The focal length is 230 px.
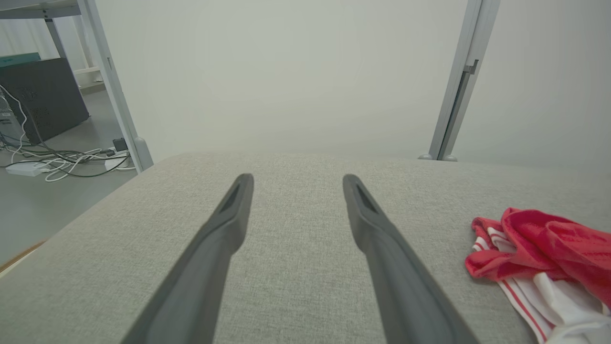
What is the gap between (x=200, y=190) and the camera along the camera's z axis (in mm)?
332

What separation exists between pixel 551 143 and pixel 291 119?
0.743 metres

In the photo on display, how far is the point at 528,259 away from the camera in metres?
0.167

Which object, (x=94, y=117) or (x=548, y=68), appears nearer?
(x=548, y=68)

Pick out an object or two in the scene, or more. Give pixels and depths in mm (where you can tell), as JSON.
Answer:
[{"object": "dark cabinet", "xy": [43, 95]}, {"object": "garment", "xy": [540, 248], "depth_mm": 178}]

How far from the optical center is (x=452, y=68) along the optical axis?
22.82 inches

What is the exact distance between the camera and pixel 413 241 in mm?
235

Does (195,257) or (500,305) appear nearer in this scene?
(195,257)

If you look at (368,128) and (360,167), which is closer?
(360,167)

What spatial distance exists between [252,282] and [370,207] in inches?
6.44

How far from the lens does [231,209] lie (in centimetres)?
8.0

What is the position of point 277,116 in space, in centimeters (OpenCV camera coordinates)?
(-8.7, -14.9, 72.4)

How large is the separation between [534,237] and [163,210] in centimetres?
38.6

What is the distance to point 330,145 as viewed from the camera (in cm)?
74.1

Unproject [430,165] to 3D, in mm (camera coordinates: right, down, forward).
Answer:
(209, 1, 387)

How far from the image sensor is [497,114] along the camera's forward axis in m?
0.616

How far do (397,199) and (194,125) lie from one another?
721 mm

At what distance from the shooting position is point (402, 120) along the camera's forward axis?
664 mm
